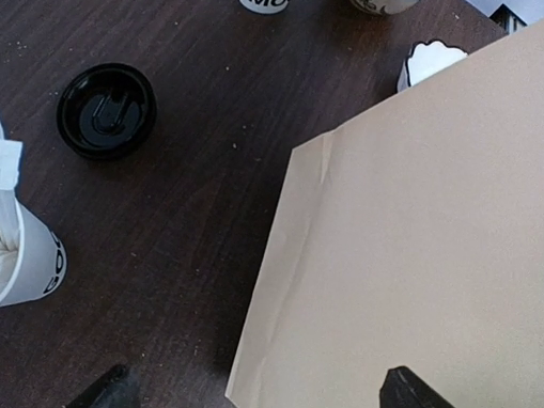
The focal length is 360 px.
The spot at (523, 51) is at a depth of 11.4 centimetres.
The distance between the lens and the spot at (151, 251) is 28.8 centimetres.
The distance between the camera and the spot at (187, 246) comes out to 29.5 centimetres.
